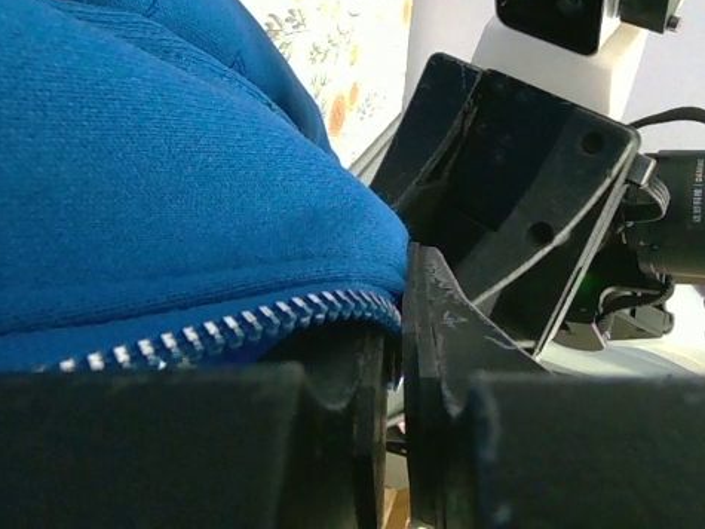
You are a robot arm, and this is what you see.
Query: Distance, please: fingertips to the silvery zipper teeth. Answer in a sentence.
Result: I estimate 62 mm.
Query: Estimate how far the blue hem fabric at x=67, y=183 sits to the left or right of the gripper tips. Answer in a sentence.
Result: It's 44 mm to the left.
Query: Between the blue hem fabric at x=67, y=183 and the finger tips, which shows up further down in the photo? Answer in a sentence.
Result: In the photo, the finger tips appear further down.
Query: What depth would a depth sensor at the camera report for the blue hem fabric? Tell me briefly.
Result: Around 85 mm.
